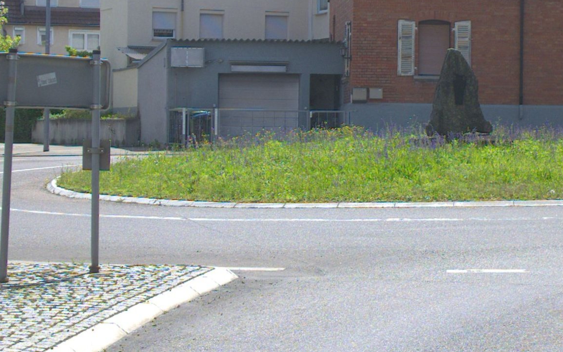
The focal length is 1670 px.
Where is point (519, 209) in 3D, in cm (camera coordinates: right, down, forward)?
(303, 42, 2126)

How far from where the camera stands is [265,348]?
10021 millimetres

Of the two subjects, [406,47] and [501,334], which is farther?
[406,47]

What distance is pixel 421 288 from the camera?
1295cm

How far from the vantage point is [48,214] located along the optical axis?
21.7 metres

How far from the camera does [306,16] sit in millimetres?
59557

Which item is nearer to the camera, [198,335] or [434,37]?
[198,335]

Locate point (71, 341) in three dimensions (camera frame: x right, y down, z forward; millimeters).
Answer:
(-1233, 962, 9828)

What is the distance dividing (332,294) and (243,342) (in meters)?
2.43

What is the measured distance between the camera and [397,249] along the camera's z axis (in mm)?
16378

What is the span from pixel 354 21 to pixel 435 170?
25471 millimetres

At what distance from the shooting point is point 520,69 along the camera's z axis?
45845 mm

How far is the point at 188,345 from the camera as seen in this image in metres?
10.1

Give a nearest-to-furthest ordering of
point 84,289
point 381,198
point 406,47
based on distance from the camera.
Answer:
1. point 84,289
2. point 381,198
3. point 406,47

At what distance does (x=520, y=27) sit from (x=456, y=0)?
1935 millimetres

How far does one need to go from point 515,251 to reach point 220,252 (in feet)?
9.37

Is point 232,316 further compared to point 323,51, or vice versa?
point 323,51

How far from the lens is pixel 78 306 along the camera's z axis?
36.4ft

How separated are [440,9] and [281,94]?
5.50 m

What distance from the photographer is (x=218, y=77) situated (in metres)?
47.9

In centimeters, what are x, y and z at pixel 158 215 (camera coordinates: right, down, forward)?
(-158, 50, 2145)

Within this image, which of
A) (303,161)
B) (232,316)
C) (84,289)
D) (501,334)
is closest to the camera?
(501,334)

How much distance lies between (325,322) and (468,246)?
582cm
